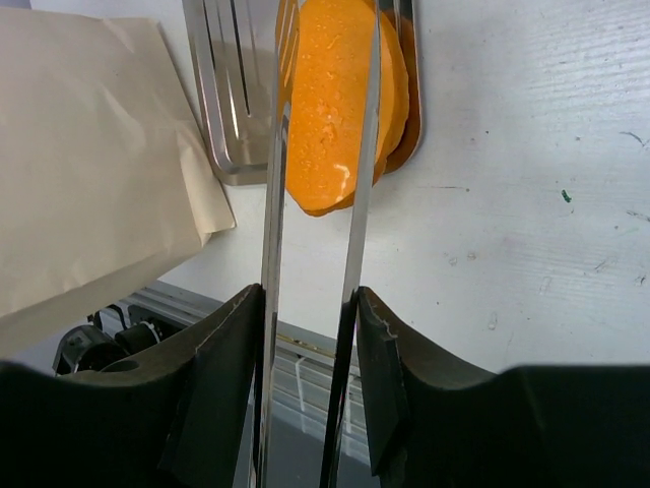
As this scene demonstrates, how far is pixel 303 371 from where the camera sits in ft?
1.490

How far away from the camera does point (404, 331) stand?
0.326 ft

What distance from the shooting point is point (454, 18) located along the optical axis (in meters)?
0.263

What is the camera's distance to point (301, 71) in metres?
0.271

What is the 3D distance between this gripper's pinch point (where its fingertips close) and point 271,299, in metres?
0.017

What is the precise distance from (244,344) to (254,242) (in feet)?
1.120

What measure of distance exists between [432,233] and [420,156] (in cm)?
6.0

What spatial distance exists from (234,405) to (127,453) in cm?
5.3

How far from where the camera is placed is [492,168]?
27.0 centimetres

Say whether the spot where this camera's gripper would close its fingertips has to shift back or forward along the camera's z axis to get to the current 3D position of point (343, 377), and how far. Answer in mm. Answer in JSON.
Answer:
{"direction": "back", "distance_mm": 19}

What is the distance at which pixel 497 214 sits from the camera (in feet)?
0.904

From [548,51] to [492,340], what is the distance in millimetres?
197

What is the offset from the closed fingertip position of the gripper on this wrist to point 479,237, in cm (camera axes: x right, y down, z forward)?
(11.8, -2.6, 13.8)

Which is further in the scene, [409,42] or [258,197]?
[258,197]

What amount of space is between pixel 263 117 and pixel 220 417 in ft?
1.141

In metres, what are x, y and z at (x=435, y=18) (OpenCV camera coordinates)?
(0.075, -0.159, 0.270)

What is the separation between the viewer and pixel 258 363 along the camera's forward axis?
134mm

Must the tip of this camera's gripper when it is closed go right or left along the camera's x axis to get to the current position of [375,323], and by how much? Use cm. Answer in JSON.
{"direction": "right", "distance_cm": 2.0}

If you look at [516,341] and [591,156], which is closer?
[591,156]

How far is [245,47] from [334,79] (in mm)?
171

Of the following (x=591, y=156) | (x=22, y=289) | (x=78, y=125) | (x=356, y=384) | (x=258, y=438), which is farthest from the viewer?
(x=356, y=384)

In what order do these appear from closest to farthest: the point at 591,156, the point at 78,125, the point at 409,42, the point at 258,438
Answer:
1. the point at 258,438
2. the point at 591,156
3. the point at 409,42
4. the point at 78,125

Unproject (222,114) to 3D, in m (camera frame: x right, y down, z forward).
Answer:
(-0.111, -0.147, 0.429)

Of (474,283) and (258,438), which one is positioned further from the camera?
(474,283)

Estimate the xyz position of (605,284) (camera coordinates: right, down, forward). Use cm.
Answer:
(17.4, 2.1, 24.3)

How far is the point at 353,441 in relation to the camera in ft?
1.391

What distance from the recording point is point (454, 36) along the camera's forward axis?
26.5 centimetres
